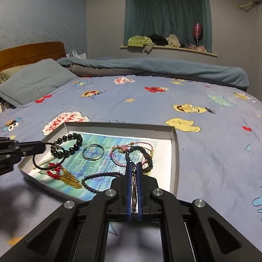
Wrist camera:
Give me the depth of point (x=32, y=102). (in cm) 58.9 cm
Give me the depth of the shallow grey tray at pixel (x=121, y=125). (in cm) 29.9 cm
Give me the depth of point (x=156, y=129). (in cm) 28.1 cm
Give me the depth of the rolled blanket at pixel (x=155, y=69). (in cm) 98.1 cm
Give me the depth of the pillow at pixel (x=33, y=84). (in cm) 70.8 cm
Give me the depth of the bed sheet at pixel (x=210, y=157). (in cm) 22.6 cm
